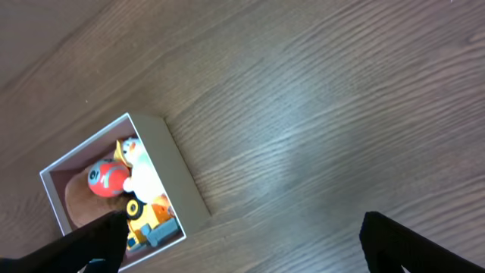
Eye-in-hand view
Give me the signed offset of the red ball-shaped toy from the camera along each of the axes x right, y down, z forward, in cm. -19.8, 5.8, 36.7
